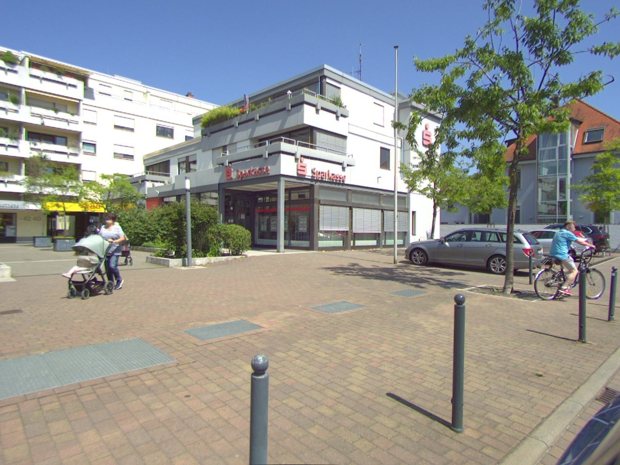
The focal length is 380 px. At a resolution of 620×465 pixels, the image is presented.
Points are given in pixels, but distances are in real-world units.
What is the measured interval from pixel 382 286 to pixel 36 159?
104 feet

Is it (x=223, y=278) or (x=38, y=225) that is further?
(x=38, y=225)

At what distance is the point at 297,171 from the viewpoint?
18095mm

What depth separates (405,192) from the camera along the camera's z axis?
83.3ft

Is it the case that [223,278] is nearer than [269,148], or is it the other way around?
[223,278]

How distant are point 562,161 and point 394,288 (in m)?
31.7

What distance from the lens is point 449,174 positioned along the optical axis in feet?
63.1

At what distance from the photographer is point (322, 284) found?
948cm

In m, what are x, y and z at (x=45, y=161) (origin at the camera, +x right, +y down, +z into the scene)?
(-22.31, -5.74, 31.61)

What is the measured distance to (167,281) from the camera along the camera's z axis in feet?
29.7

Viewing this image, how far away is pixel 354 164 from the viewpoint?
69.9 feet

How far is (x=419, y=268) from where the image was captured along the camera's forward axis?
13112mm

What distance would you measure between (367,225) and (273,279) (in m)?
13.0

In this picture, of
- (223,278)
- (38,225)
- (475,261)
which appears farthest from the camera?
(38,225)

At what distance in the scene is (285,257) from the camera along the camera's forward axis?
1523 cm

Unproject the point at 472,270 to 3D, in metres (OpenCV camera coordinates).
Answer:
(5.49, 1.23, 13.26)

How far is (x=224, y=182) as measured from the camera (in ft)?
68.0

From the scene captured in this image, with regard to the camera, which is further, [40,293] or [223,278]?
[223,278]

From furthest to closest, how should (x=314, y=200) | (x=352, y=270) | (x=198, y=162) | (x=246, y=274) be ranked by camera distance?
1. (x=198, y=162)
2. (x=314, y=200)
3. (x=352, y=270)
4. (x=246, y=274)

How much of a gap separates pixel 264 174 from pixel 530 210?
25883 millimetres

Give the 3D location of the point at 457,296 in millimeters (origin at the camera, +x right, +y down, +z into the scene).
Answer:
(3156, 1314, 8399)

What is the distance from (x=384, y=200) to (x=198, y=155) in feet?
42.6

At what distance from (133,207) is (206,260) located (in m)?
12.3
